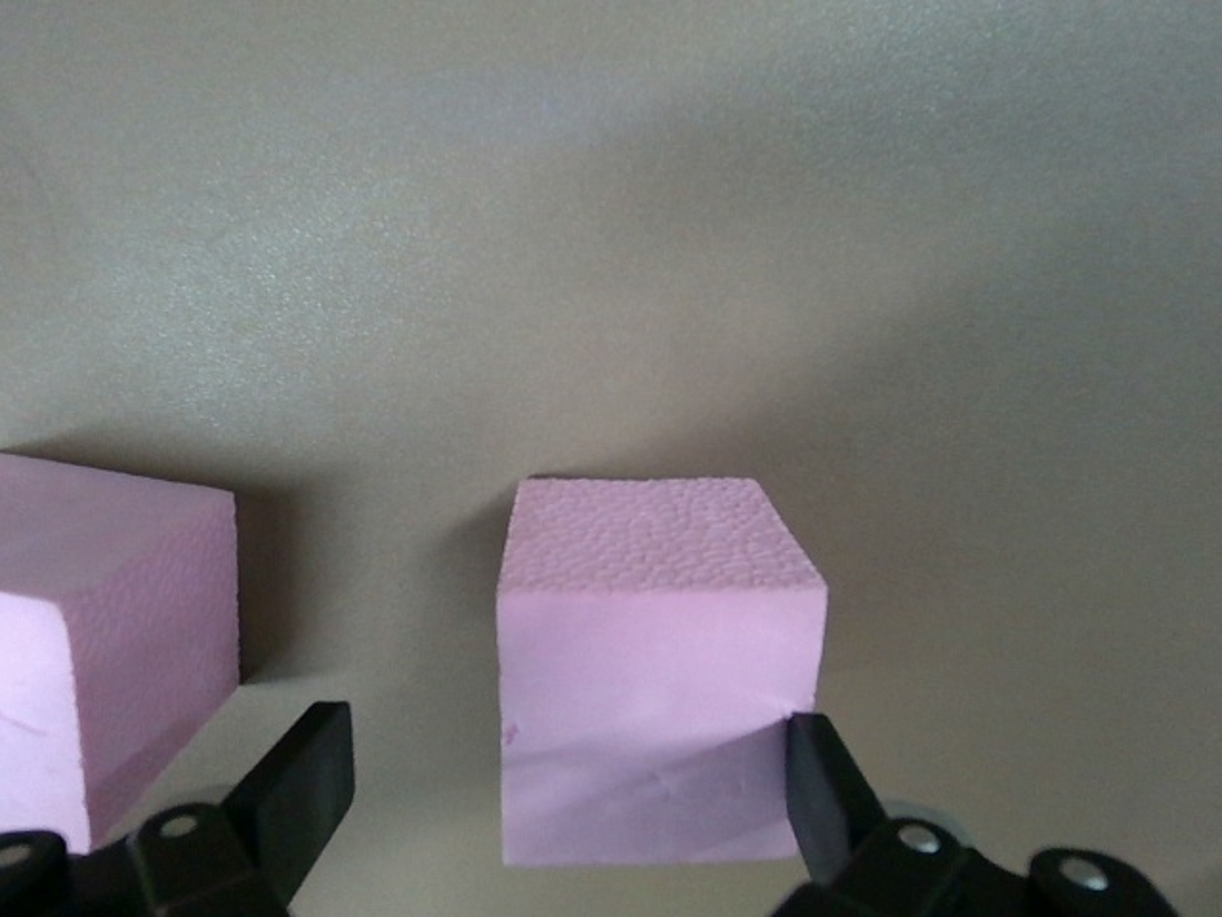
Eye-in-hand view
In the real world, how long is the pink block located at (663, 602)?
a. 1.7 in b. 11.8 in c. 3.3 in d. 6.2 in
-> c
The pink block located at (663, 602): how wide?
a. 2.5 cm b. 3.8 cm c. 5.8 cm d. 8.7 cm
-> c
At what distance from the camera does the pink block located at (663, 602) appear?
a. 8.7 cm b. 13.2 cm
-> b
